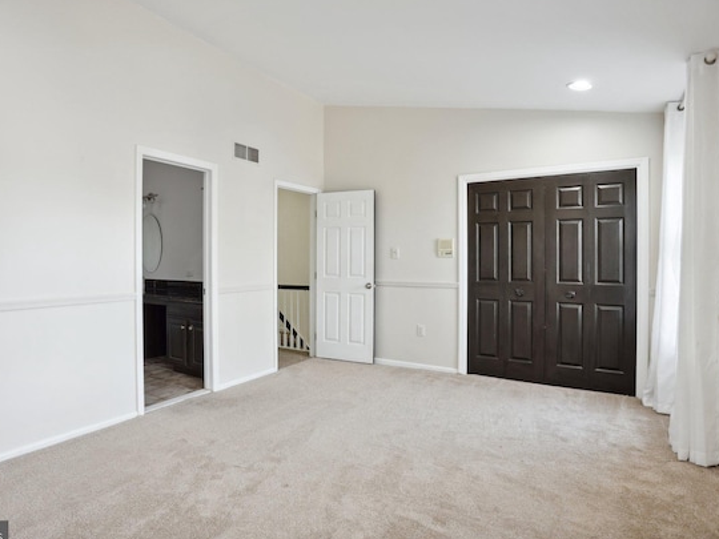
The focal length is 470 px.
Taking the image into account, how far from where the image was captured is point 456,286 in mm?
4933

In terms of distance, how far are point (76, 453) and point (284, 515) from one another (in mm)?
1495

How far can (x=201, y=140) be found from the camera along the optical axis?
12.9 feet

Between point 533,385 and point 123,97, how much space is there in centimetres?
424

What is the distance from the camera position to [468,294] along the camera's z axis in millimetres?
4902

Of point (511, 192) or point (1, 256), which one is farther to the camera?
point (511, 192)

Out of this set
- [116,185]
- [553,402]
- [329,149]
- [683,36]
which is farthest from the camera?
[329,149]

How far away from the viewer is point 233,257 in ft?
14.1

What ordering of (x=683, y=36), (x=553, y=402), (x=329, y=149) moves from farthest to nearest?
(x=329, y=149), (x=553, y=402), (x=683, y=36)

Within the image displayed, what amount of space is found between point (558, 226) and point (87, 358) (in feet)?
13.3

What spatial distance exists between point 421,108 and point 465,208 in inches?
46.7

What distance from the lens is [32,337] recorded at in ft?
9.09

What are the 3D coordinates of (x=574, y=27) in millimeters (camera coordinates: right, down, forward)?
(1194, -1349, 2652)

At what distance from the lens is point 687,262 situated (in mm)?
2886

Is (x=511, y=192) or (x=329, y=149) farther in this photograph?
(x=329, y=149)

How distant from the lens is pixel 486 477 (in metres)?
2.55

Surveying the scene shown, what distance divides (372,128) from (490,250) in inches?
75.6

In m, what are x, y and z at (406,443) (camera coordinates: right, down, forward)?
(0.30, 1.11, 3.00)

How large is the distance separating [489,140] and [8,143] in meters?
3.98

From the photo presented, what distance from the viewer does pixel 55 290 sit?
2.89 m

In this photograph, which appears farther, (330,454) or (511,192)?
(511,192)

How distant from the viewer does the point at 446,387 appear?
4.37 metres

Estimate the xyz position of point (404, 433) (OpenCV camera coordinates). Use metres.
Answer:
(0.30, 1.11, 3.19)
